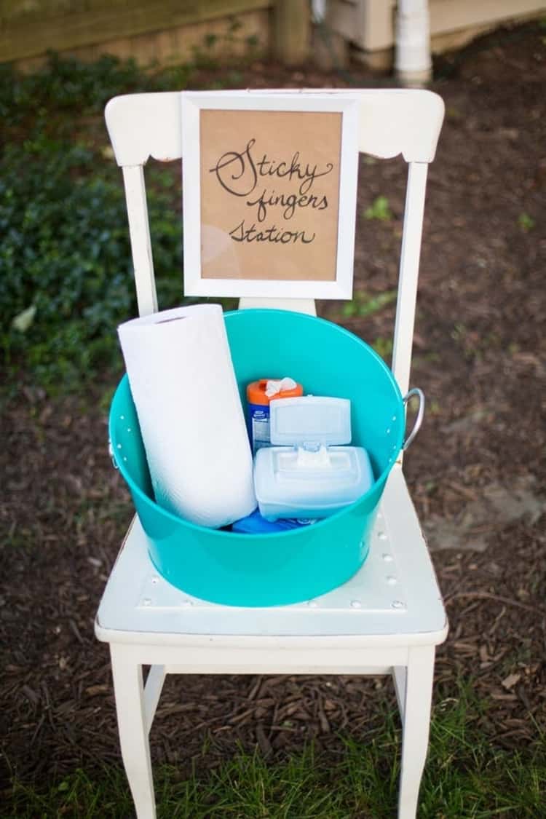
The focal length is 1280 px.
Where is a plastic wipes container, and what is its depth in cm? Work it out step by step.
Position in the image: (309, 460)
Edges: (296, 516), (326, 398)
Apparent span = √((326 - 296)² + (516 - 398)²) = 122 px
Actual span ≈ 14.6 cm
Distance = focal length × actual span / apparent span = 1280 × 14.6 / 122 = 153.2 cm
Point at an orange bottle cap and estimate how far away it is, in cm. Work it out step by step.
Position in the image: (263, 399)
Edges: (247, 392), (303, 392)
Apparent span = 303 - 247 = 56 px
Actual span ≈ 7.3 cm
Distance = focal length × actual span / apparent span = 1280 × 7.3 / 56 = 166.9 cm
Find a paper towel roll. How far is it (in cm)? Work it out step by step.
Position in the image: (190, 413)
Edges: (165, 311), (216, 525)
Apparent span = √((216 - 165)² + (525 - 311)²) = 220 px
Actual span ≈ 26.1 cm
Distance = focal length × actual span / apparent span = 1280 × 26.1 / 220 = 151.9 cm
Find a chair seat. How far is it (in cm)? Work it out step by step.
Position in the image: (323, 619)
Edges: (97, 614), (436, 582)
Apparent span = √((436 - 97)² + (614 - 582)²) = 341 px
Actual span ≈ 40.8 cm
Distance = focal length × actual span / apparent span = 1280 × 40.8 / 341 = 153.1 cm
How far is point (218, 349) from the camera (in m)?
1.520
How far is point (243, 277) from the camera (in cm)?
169.1
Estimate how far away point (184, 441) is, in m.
1.509
